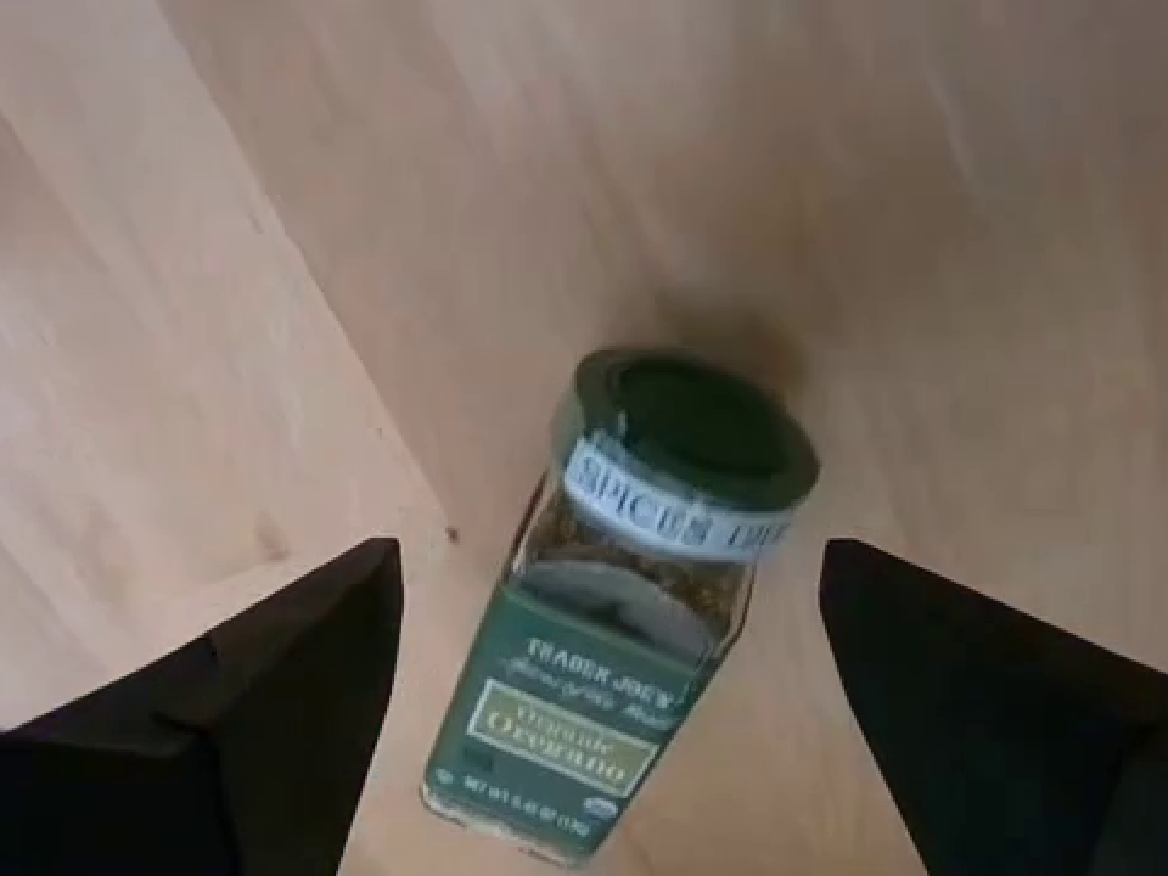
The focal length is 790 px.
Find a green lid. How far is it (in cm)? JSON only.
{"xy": [702, 434], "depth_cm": 12.6}
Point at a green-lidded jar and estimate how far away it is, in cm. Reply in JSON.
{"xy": [680, 475], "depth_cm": 11.6}
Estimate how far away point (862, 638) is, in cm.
9.6
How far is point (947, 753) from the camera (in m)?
0.079
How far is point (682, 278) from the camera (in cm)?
14.5
